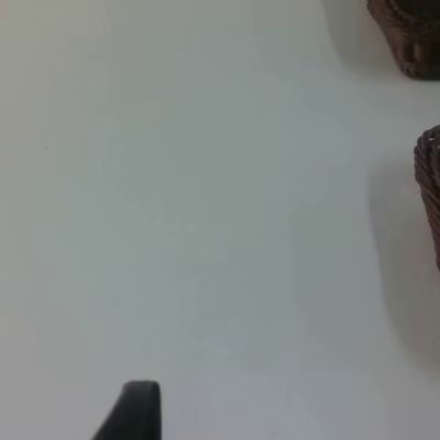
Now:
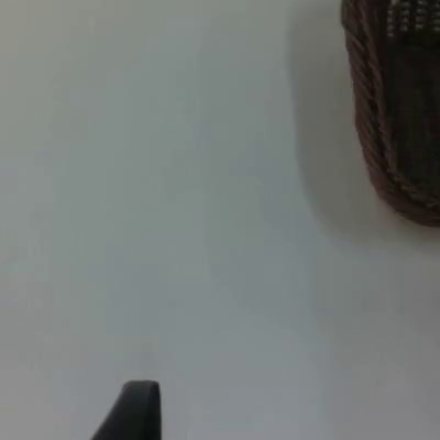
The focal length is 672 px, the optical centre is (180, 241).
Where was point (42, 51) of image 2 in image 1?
[148, 210]
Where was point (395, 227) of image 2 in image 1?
out of view
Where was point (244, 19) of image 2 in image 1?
[326, 181]
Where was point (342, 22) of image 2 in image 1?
[416, 179]
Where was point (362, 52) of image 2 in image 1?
[437, 203]
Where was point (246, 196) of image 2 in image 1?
[335, 335]
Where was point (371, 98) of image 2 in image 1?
out of view
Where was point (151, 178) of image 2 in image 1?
[244, 318]
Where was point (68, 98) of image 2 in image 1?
[170, 248]
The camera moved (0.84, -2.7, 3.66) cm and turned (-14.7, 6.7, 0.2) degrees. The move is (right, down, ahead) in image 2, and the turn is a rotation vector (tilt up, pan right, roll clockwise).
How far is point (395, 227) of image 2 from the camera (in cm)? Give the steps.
Match in image 1: out of view, so can't triangulate
Depth ≈ 42.3 cm
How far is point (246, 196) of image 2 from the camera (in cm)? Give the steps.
Match in image 1: (335, 335)
Lens distortion: small
With the camera's turn undone = (335, 335) rotated by (14.7, -6.7, -0.2) degrees = (253, 161)
Parallax in y = 161 - 196 = -35 px
Pixels from centre = 161 - 241 = -80 px
Depth = (focal length * move down - pixels from centre * move ahead) / parallax = (672 * (-2.7) - (-80) * 3.66) / (-35) = (-1814.4 - (-292.8)) / (-35) = -1521.6 / (-35) = 43.5 cm
